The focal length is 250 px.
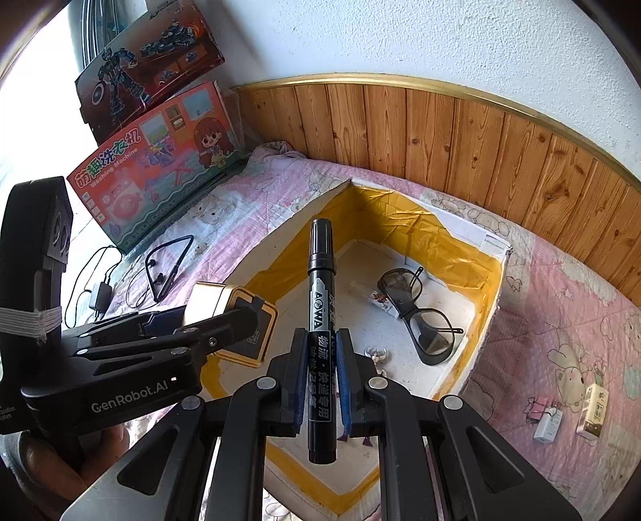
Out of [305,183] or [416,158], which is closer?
[416,158]

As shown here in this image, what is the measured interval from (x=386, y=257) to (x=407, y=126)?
0.765ft

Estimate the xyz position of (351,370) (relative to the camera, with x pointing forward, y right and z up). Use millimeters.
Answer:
(89, 12, -36)

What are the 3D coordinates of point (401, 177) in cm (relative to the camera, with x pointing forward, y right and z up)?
(43.2, 15.7, 18.9)

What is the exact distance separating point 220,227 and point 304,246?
0.32m

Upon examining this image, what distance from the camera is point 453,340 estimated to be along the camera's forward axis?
0.24 metres

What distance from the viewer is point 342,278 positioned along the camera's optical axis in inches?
13.54

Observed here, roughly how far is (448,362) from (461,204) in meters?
0.28

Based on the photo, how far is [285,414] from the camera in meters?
0.07

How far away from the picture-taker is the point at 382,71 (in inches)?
11.27

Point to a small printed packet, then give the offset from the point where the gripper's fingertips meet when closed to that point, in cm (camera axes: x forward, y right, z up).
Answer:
(380, 298), offset (17.2, 7.4, 0.8)

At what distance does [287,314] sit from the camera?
0.33 metres

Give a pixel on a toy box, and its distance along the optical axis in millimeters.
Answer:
(156, 168), 518 millimeters

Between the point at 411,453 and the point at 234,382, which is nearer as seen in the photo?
the point at 411,453

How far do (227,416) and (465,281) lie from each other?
0.28 metres

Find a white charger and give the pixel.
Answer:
[549, 425]

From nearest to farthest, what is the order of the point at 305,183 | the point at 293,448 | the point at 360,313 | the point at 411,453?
the point at 411,453 → the point at 293,448 → the point at 360,313 → the point at 305,183

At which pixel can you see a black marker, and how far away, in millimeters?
(321,321), 120 millimeters

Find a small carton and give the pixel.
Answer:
(595,411)

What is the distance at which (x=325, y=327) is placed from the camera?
11.9 centimetres

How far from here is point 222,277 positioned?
42.5cm

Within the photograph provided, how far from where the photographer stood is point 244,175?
622 millimetres
